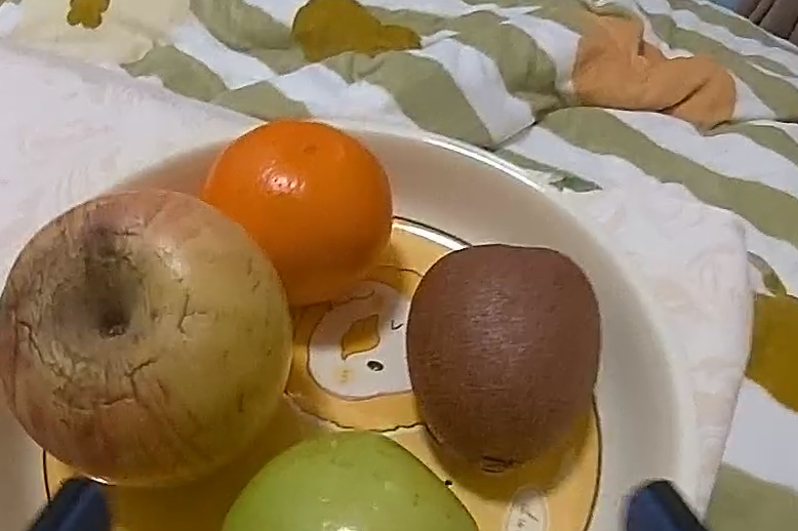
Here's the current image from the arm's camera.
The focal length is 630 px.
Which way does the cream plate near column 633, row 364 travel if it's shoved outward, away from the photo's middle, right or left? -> right
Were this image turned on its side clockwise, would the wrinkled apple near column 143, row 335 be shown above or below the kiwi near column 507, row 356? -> above
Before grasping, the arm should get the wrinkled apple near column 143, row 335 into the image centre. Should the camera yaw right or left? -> left
